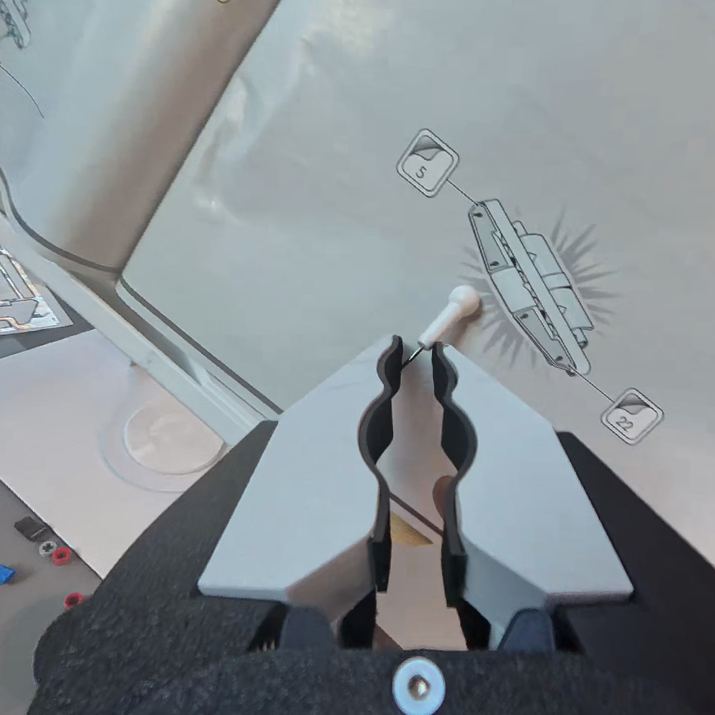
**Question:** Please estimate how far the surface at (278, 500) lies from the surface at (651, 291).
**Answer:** Straight line: 0.131 m.

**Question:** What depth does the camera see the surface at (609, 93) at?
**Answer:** Estimated at 0.128 m.

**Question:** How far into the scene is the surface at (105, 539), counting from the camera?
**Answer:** 0.274 m from the camera.

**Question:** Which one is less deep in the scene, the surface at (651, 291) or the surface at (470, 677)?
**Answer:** The surface at (470, 677).

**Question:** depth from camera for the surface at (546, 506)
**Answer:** 0.071 m.

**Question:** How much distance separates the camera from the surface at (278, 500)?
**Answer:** Approximately 0.079 m.

